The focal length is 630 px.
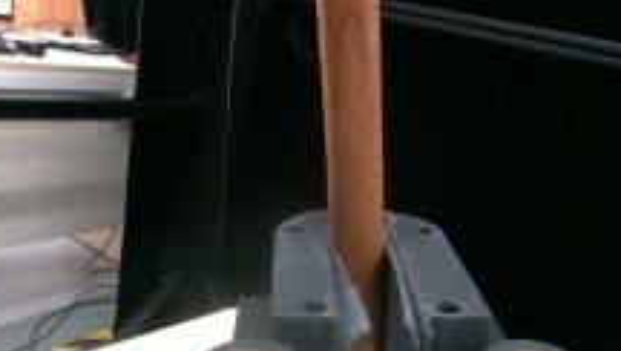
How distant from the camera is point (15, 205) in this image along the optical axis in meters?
1.560

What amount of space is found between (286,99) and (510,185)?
0.545 metres

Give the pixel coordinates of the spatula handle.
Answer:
(346, 96)

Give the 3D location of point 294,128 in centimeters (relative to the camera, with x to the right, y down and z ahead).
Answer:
(-3.8, -10.7, 144.7)

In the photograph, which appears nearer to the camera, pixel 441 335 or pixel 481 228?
pixel 441 335

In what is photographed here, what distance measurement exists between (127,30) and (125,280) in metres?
0.877

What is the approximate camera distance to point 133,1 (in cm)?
193.8

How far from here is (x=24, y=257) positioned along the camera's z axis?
6.182 ft

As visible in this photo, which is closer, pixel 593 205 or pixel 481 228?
pixel 593 205

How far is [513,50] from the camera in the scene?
1.156m

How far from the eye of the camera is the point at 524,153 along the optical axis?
115.8 cm

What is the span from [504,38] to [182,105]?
0.673 metres

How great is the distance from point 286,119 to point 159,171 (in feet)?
1.024

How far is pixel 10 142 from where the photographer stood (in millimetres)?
1499

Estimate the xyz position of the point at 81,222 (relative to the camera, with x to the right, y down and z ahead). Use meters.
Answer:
(-0.646, 0.135, 1.740)

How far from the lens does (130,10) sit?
6.395 ft

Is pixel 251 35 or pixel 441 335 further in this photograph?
pixel 251 35

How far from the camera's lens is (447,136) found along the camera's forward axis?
1.249 m
